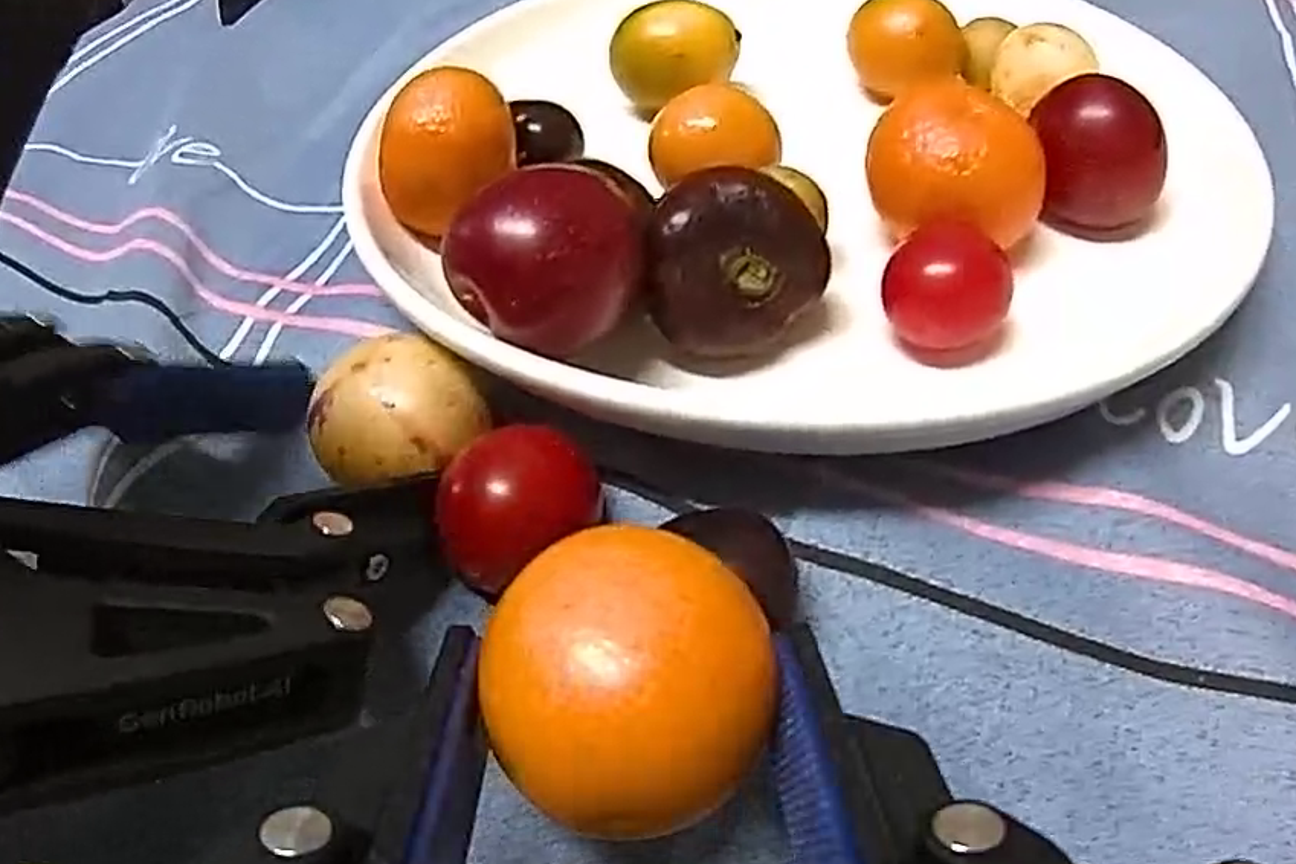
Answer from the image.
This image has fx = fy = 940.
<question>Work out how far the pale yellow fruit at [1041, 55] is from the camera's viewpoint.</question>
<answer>about 0.247 metres</answer>
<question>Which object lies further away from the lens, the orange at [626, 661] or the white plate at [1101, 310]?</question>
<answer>the white plate</answer>
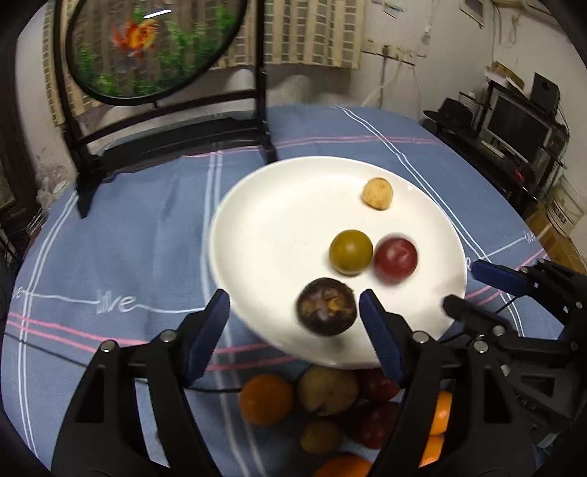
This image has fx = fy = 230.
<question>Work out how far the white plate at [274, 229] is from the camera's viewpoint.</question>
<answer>about 0.234 metres</answer>
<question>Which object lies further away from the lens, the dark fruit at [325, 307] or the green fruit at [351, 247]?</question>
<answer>the green fruit</answer>
